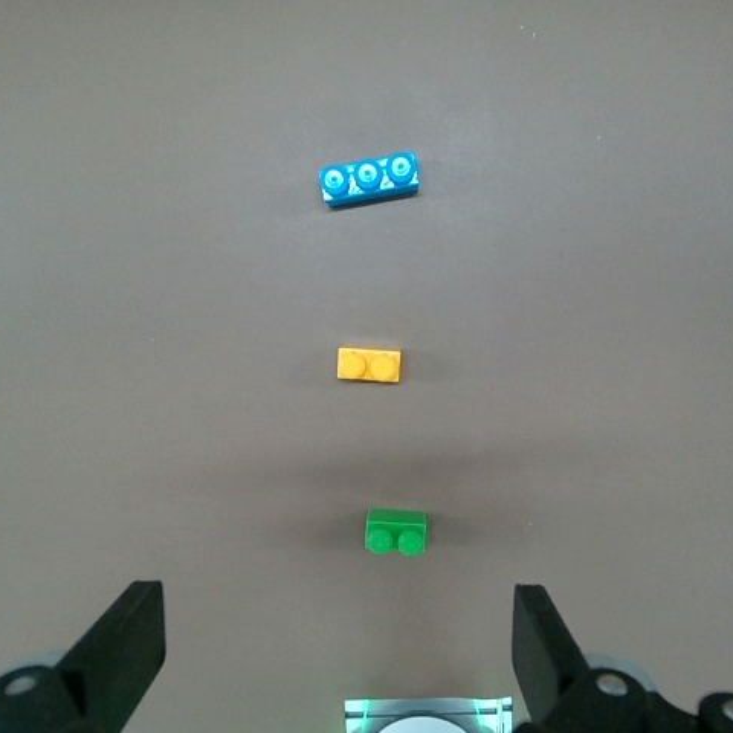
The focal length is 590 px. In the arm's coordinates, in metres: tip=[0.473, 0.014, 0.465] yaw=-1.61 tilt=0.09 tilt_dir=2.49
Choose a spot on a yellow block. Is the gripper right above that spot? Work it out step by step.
Yellow block: at (359, 365)
Going straight down, the gripper lands at: (392, 363)
Error right in the picture: about -0.033 m
Error up in the picture: about -0.002 m
Picture right, in the arm's axes = (cos(yaw), sin(yaw)) = (cos(-1.61), sin(-1.61)) = (-0.039, -0.999)
Picture up, in the arm's axes = (-sin(yaw), cos(yaw)) = (0.999, -0.039)
Move = error right * picture right + error up * picture up = -0.033 * (-0.039, -0.999) + (-0.002) * (0.999, -0.039) = (-0.001, 0.033) m
Target = tip + move = (0.473, 0.014) + (-0.001, 0.033) = (0.472, 0.047) m
Length of the move = sqrt((-0.001)^2 + 0.033^2) = 0.033 m
Lined up (within 0.02 m)? 0.033 >= 0.02, so no
